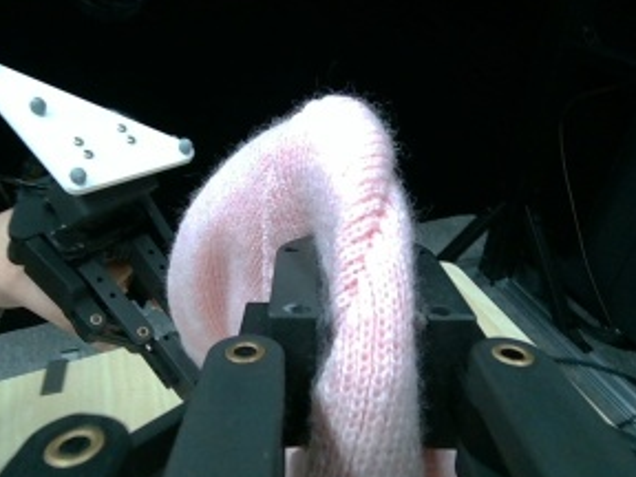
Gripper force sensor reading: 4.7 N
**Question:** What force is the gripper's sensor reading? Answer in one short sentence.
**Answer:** The gripper's force sensor reads 4.7 N.

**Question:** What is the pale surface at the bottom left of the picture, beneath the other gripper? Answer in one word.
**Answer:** Table

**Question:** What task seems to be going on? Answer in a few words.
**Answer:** Gripping a knitted item

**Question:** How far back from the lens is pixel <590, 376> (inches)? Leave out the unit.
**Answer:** 54.5

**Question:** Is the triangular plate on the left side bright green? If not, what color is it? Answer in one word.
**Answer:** White

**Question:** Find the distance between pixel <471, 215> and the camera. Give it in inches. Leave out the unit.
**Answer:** 65.7

